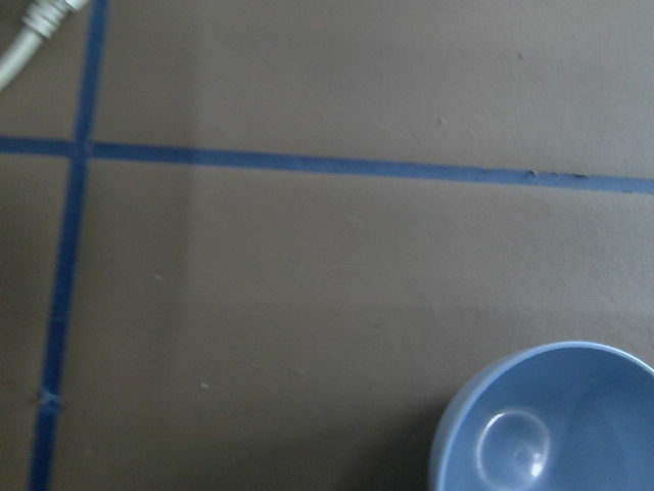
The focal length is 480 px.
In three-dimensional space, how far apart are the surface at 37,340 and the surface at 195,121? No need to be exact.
Going straight from the surface at 37,340 to the surface at 195,121 covers 146 mm.
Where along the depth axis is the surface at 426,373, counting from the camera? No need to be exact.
Along the camera's viewing axis, the surface at 426,373 is 271 mm out.
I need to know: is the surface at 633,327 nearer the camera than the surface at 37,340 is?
No.
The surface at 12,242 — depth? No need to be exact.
Seen from the camera, the surface at 12,242 lies at a depth of 253 mm.
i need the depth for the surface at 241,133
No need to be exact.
The surface at 241,133 sits 279 mm from the camera.
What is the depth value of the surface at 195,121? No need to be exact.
Looking through the camera, the surface at 195,121 is about 276 mm away.
